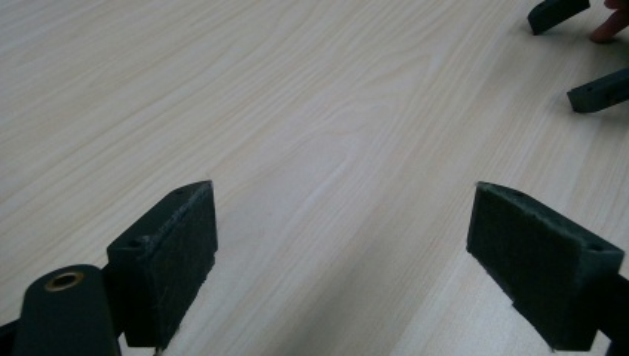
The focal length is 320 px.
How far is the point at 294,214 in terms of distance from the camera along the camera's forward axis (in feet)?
0.614

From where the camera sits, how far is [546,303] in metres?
0.070

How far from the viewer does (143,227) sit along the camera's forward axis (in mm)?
70

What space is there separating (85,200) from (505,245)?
0.215 meters

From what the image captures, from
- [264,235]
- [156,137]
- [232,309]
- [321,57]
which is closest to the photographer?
[232,309]

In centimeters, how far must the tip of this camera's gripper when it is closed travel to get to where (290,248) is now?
7.3

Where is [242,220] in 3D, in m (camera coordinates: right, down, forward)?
(-0.041, 0.024, 0.185)

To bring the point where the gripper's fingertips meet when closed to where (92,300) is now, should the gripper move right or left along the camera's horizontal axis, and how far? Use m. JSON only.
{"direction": "left", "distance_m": 0.048}

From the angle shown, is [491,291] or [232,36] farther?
[232,36]

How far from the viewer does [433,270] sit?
170 mm

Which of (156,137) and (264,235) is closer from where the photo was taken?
(264,235)

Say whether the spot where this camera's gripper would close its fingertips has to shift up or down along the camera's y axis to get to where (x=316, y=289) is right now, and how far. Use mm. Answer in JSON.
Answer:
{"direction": "down", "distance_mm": 50}

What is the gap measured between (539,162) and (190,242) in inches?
8.72

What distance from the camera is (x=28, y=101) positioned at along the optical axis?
235mm

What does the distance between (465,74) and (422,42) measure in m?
0.049

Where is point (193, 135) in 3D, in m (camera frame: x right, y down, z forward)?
(-0.082, -0.029, 0.218)

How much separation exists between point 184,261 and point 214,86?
0.195 metres

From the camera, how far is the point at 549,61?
264 mm

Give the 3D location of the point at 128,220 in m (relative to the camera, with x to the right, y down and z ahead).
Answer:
(-0.107, 0.024, 0.184)

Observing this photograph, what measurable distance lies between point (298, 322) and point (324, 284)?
22mm

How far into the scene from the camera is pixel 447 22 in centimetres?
29.2

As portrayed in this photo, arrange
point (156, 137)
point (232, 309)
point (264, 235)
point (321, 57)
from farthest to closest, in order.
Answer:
1. point (321, 57)
2. point (156, 137)
3. point (264, 235)
4. point (232, 309)

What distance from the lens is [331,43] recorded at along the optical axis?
27.3 centimetres

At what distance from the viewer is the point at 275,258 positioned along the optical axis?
173mm

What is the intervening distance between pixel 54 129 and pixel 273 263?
184 millimetres

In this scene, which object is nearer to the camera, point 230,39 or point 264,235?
point 264,235

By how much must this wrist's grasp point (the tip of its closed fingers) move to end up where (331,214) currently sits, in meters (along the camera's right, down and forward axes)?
(0.000, 0.013, 0.074)
